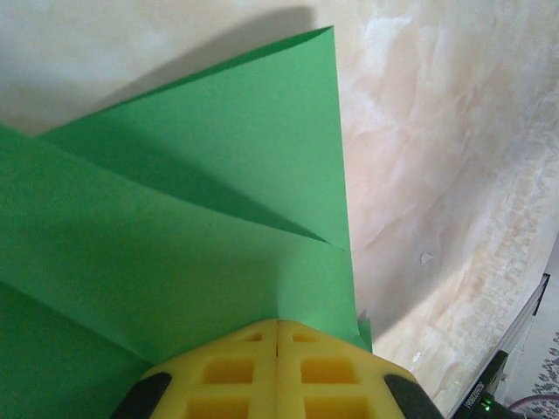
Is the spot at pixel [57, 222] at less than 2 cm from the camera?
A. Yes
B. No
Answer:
B
